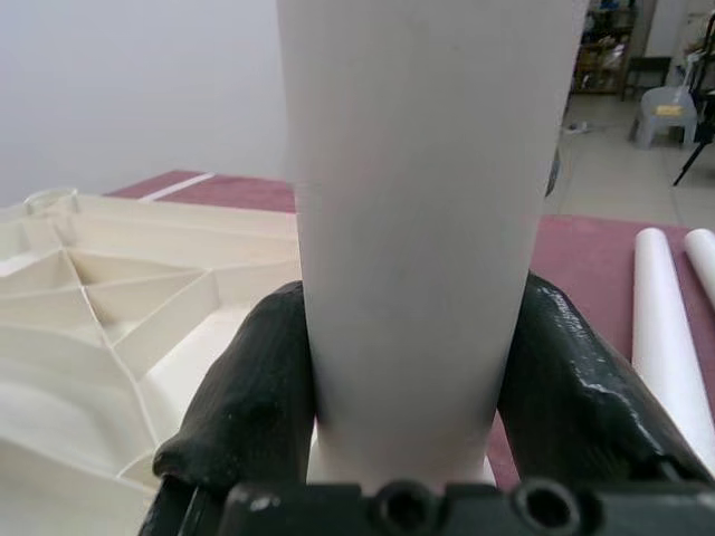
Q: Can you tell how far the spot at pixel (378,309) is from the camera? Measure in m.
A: 0.062
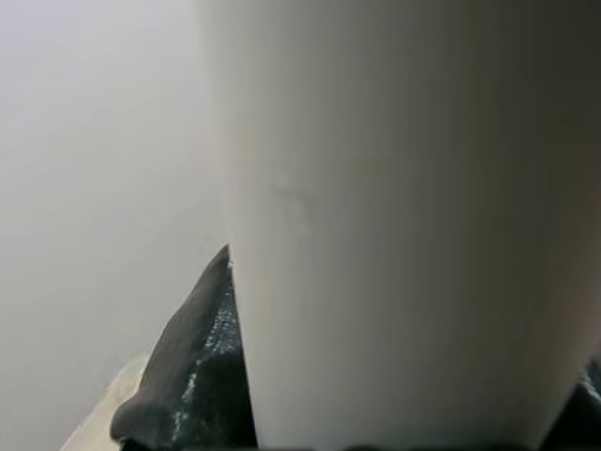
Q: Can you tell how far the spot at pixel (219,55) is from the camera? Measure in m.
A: 0.061
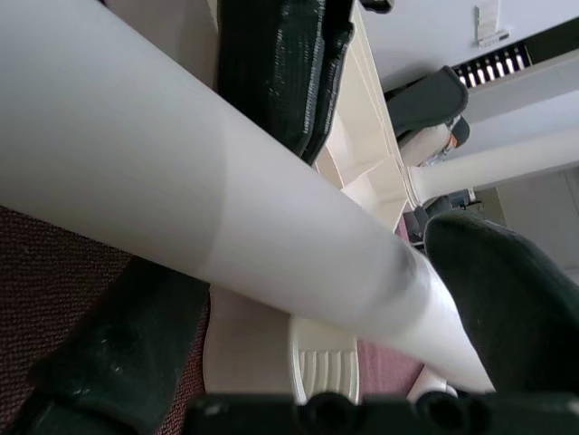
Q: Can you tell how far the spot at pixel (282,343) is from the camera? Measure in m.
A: 0.121
